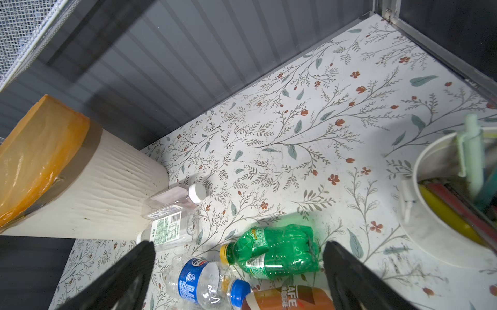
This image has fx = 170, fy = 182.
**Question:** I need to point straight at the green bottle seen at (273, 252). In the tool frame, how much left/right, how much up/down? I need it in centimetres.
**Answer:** right 4.5 cm; down 14.0 cm

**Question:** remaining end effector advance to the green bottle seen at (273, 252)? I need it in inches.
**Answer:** 3.9 in

